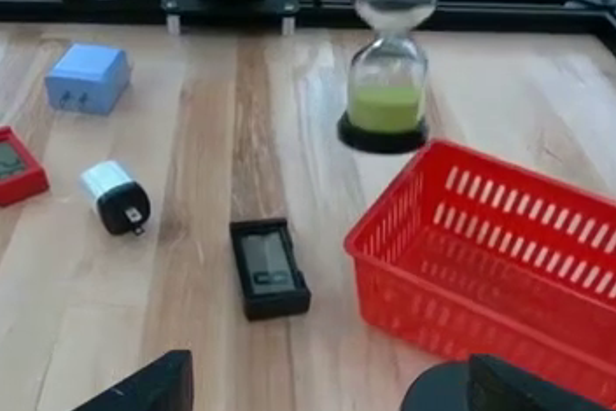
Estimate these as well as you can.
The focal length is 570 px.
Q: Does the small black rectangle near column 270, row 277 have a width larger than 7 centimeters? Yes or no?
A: No.
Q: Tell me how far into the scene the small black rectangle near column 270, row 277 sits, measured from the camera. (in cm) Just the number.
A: 31.0
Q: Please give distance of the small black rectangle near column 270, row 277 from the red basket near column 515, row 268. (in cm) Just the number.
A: 14.7
